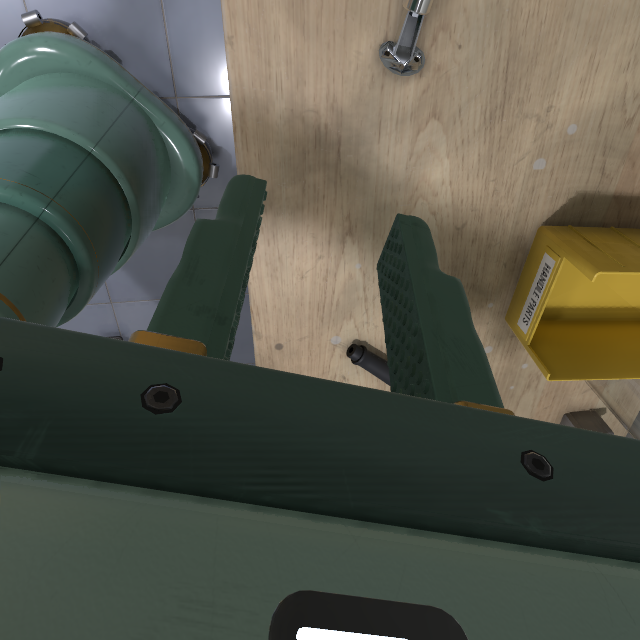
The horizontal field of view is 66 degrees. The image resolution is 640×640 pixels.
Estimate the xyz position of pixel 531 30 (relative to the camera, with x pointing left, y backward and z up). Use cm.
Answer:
(-20.6, -47.8, 28.3)

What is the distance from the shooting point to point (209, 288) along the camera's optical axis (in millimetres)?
96

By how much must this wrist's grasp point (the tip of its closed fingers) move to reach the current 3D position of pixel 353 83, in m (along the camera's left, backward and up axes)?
(-0.031, -0.333, 0.204)

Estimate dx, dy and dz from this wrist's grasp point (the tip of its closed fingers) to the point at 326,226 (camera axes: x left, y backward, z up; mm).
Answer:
(-6, -417, 79)

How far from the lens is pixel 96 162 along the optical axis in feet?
2.668

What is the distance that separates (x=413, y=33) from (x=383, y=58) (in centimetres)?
3.6

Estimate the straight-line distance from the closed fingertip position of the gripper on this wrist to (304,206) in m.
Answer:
0.412

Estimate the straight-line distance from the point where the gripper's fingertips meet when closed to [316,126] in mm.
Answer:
391

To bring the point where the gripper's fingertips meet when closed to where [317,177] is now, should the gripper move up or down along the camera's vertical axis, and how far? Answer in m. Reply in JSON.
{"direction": "up", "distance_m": 0.126}

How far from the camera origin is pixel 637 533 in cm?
6.2

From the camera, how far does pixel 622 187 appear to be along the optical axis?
23.27 inches

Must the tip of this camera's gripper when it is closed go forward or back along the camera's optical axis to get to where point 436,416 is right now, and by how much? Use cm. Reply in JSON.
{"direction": "back", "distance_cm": 8.1}

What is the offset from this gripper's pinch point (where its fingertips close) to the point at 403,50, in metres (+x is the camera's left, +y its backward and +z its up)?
(-0.078, -0.318, 0.228)

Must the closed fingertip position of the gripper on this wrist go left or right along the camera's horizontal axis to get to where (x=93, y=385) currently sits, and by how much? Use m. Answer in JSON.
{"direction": "left", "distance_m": 0.029}

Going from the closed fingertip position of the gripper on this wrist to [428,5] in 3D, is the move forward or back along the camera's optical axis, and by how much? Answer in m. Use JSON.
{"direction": "forward", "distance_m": 0.282}

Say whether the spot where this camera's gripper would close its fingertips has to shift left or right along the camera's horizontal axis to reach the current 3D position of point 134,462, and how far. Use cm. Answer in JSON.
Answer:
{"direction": "left", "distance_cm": 2.1}

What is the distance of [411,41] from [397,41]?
0.018 metres

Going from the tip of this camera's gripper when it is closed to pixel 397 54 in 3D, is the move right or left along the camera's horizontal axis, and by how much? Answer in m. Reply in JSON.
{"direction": "right", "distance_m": 0.072}

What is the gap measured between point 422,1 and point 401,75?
0.061m

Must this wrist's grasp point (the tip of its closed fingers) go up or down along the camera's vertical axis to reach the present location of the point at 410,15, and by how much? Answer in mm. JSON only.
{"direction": "up", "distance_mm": 252}
